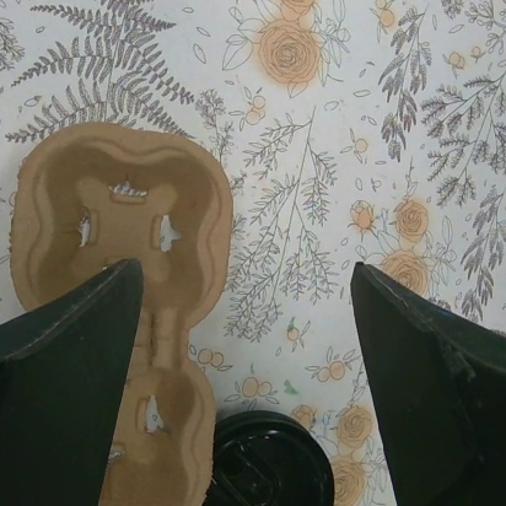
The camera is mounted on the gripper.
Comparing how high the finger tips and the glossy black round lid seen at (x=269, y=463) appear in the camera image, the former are higher.
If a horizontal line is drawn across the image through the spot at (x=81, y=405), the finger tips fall above it.
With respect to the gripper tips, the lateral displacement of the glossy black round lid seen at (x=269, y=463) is 1.3 cm right.
